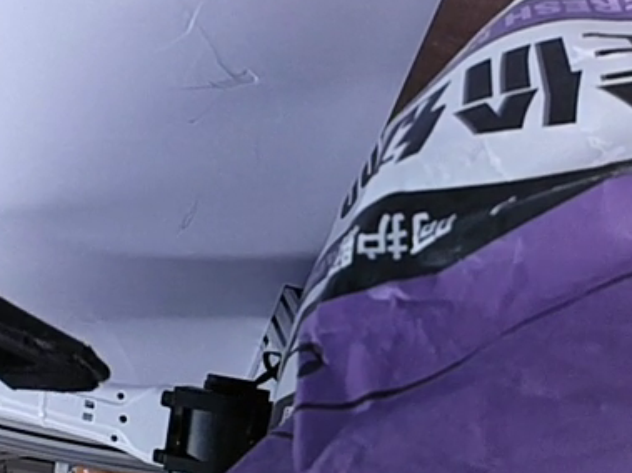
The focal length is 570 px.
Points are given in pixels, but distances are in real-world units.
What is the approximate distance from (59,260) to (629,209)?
61.0 centimetres

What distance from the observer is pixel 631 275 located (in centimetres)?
6.2

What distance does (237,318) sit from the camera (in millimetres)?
689

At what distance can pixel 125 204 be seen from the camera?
1.899 ft

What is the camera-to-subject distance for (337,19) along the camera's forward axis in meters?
0.560

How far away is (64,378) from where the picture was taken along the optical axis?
0.146 meters

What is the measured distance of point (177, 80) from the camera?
1.773 ft

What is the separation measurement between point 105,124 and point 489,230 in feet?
1.723

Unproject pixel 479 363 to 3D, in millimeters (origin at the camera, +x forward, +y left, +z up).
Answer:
(69, -21, -16)

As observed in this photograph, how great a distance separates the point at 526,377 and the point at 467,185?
3.8 cm

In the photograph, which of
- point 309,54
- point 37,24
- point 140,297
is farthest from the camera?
point 140,297

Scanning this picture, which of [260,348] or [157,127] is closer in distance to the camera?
[157,127]

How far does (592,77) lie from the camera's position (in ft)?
0.299

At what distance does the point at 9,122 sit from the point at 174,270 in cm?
24.5

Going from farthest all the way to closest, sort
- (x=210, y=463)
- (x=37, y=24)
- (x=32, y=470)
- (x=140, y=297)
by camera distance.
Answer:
(x=32, y=470)
(x=140, y=297)
(x=37, y=24)
(x=210, y=463)

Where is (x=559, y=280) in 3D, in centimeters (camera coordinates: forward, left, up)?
(6.9, -3.1, -0.6)

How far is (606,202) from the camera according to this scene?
2.69 inches

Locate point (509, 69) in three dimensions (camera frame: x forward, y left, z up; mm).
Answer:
(104, -38, 33)

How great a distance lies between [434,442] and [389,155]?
61mm

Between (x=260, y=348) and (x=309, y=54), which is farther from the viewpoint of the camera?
(x=260, y=348)

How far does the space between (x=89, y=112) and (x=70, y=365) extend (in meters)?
0.450

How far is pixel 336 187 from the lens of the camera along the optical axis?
64.1 centimetres

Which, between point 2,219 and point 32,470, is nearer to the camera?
point 2,219
